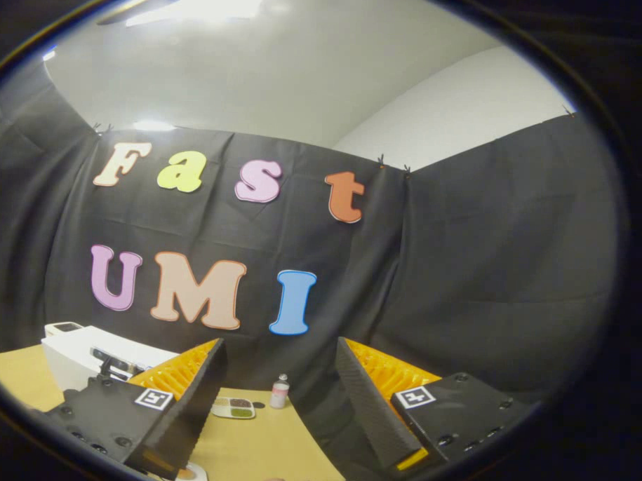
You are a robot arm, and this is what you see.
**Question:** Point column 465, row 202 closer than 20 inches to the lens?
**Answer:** No

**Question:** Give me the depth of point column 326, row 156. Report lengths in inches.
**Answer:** Around 42.1 inches

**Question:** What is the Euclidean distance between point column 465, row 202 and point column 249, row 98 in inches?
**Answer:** Around 84.6 inches

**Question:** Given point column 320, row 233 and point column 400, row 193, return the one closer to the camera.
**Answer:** Point column 320, row 233

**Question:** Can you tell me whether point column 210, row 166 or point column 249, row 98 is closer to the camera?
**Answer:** Point column 210, row 166

